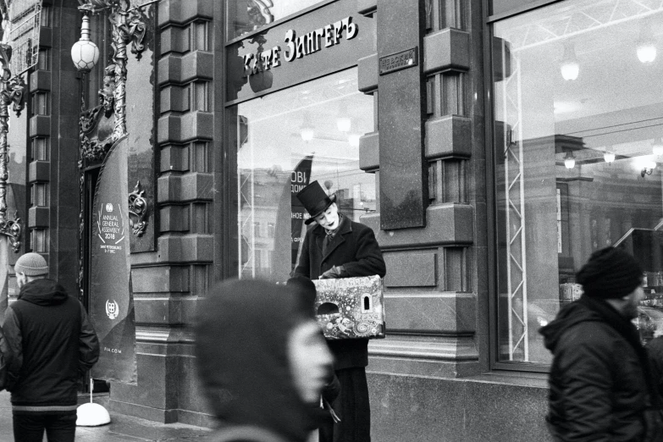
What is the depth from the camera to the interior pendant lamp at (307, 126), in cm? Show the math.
Edges: (306, 112), (307, 141)
True size parallel to the image plane ≈ 31.8 cm
Size in the image = √((307 - 306)² + (141 - 112)²) = 29 px
Focal length ≈ 910 px
Depth = focal length · true size / size in the image = 910 · 31.8 / 29 = 997.9 cm
